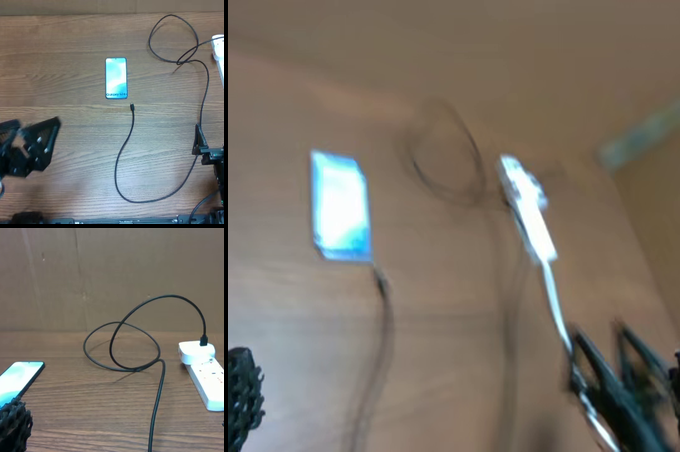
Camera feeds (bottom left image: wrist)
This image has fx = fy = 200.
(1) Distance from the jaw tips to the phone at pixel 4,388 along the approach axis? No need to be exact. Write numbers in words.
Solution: Twenty-four centimetres
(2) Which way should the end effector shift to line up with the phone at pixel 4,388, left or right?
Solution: Left
